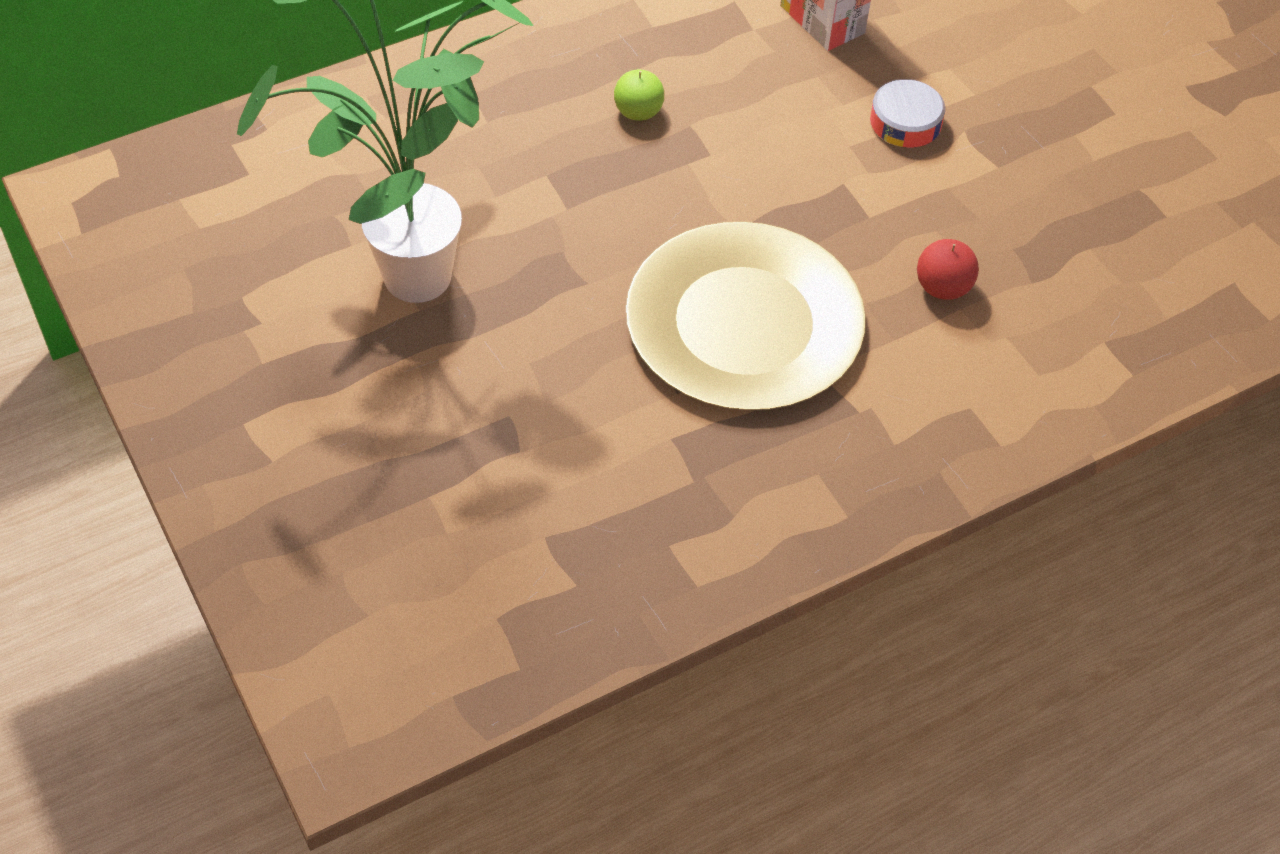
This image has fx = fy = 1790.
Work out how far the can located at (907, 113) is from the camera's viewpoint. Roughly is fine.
7 ft.
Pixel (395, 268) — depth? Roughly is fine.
6 ft.
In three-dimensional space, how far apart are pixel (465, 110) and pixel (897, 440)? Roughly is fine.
2 ft.
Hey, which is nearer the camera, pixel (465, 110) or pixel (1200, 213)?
Pixel (465, 110).
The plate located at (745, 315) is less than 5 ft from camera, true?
No.
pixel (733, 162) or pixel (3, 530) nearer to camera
Pixel (733, 162).
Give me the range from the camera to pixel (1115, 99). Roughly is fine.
7 ft.
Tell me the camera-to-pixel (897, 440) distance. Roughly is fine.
6 ft.
